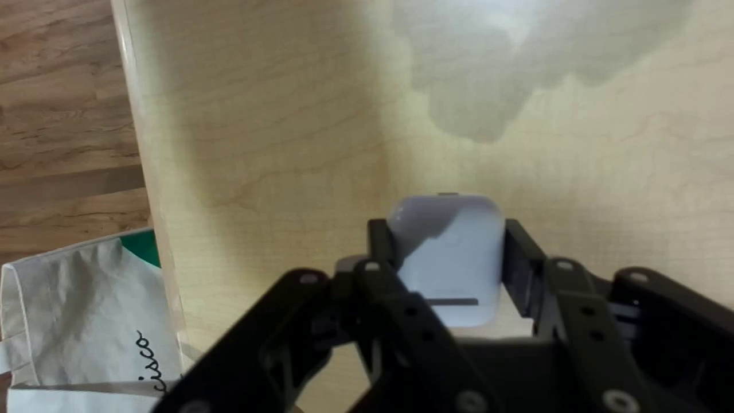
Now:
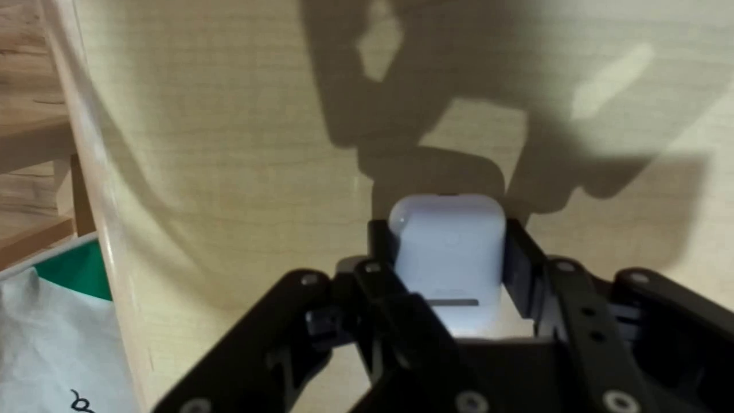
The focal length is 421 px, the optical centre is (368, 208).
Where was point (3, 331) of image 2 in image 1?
[96, 278]
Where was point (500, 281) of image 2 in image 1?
on the gripper
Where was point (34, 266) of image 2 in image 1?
[120, 237]
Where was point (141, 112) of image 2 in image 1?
[161, 80]
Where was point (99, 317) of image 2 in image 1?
[161, 282]
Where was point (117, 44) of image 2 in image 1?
[149, 43]
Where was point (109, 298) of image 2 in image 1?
hidden
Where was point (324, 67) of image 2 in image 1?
[247, 28]
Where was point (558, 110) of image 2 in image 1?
[369, 20]
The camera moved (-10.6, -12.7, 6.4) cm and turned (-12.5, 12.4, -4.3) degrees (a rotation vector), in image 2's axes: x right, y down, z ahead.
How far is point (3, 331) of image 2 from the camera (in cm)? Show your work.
Same point in image 1: (96, 278)
Lens distortion: small
Without the rotation = (96, 278) rotated by (12.5, -12.4, 4.3) degrees = (-56, 162)
Parallax in y = 162 - 331 = -169 px
Pixels from centre = 162 - 208 = -46 px
Depth = (focal length * move down - pixels from centre * move ahead) / parallax = (421 * (-12.7) - (-46) * 6.4) / (-169) = (-5346.7 - (-294.4)) / (-169) = -5052.3 / (-169) = 29.9 cm
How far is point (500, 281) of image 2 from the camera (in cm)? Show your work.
Same point in image 1: it moves with the camera, so can't triangulate
Estimated depth: about 15.4 cm
